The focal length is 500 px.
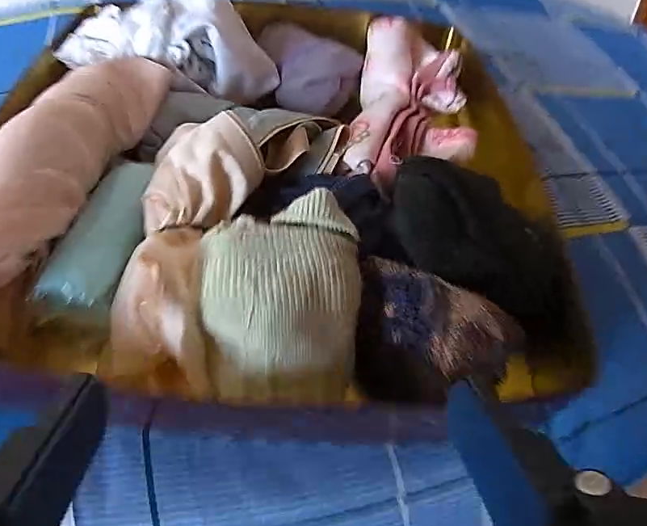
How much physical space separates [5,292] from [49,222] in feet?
0.120

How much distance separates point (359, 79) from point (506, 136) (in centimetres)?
10.5

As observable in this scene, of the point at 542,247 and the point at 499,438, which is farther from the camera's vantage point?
the point at 542,247

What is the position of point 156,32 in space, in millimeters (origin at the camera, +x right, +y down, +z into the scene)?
(-101, -142, 270)

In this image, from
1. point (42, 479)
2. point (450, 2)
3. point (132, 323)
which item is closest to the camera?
point (42, 479)

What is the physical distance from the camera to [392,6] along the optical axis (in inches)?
18.05

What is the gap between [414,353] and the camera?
0.596 ft

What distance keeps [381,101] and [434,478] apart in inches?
7.92

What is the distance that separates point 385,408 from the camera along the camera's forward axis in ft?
0.508

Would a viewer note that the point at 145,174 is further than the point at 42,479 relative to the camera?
Yes

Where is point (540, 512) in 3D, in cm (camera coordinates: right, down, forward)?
(3.6, 4.1, 6.8)

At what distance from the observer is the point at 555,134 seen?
14.10 inches

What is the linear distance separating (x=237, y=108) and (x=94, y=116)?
0.261 feet

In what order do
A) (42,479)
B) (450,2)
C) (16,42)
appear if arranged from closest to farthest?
(42,479), (16,42), (450,2)

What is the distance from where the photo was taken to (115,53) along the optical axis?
26.9 cm

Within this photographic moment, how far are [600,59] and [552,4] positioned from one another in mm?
138

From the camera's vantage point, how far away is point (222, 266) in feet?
0.571

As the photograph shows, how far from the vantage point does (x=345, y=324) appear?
178 mm

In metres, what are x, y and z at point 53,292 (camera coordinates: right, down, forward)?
(-0.113, 0.014, 0.187)

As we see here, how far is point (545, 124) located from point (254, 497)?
0.344 metres

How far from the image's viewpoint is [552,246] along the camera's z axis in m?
0.209

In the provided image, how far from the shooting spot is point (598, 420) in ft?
0.734

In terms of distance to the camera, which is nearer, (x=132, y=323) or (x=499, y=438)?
(x=499, y=438)
